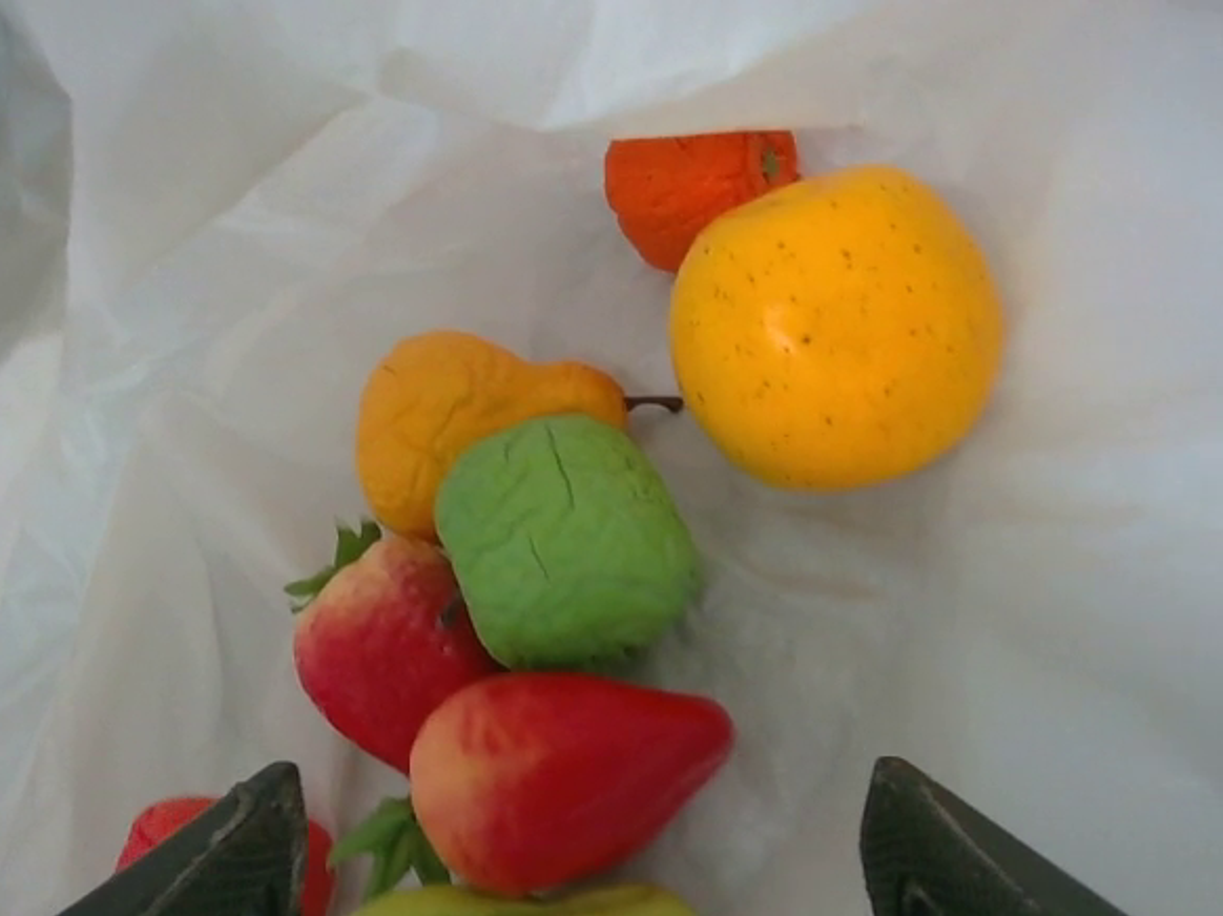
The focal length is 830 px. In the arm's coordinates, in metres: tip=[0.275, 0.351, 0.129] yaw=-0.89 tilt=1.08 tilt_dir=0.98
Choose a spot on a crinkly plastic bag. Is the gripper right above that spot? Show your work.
Crinkly plastic bag: at (1064, 633)
Where the gripper would land: (842, 901)
Offset right in the picture: about 0.059 m
Offset up in the picture: about 0.052 m
Picture right, in the arm's axes = (cos(yaw), sin(yaw)) = (cos(-0.89), sin(-0.89)) = (0.629, -0.777)
Picture up, in the arm's axes = (-sin(yaw), cos(yaw)) = (0.777, 0.629)
Move = offset right * picture right + offset up * picture up = 0.059 * (0.629, -0.777) + 0.052 * (0.777, 0.629) = (0.078, -0.013) m
Target = tip + move = (0.275, 0.351) + (0.078, -0.013) = (0.353, 0.338) m
Length of the move = sqrt(0.078^2 + (-0.013)^2) = 0.079 m
Lined up (within 0.02 m)? 0.079 >= 0.02, so no
